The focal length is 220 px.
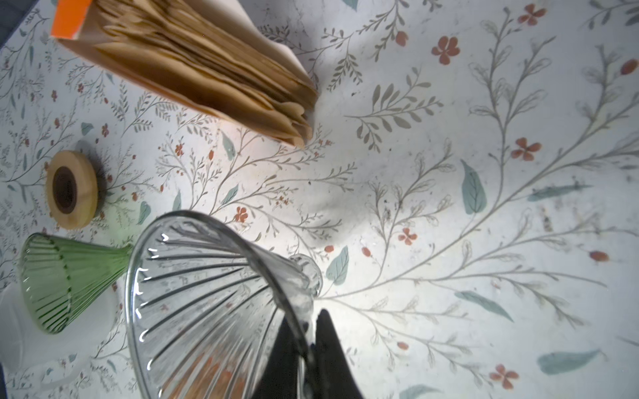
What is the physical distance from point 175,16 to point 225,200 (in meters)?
0.147

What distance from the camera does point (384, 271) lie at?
0.577 ft

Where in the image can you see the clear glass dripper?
[207, 293]

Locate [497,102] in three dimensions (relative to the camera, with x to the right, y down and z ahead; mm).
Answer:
(122, -56, 145)

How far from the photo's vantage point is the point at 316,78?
19.0cm

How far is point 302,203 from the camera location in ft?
0.656

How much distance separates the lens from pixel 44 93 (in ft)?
1.184

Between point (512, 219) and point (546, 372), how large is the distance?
3.62 inches

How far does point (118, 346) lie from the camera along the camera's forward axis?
0.317 m

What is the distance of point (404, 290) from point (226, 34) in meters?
0.203

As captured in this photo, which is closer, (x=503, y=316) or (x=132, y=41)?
(x=132, y=41)

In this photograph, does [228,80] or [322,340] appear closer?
[322,340]

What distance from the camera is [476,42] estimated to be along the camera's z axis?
0.484ft

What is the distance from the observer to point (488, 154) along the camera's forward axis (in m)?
0.148

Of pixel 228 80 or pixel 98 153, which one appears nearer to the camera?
pixel 228 80

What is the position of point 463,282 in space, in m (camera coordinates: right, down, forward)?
(0.109, 0.057, 0.156)

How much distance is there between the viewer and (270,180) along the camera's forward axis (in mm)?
212

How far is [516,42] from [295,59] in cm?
14.1
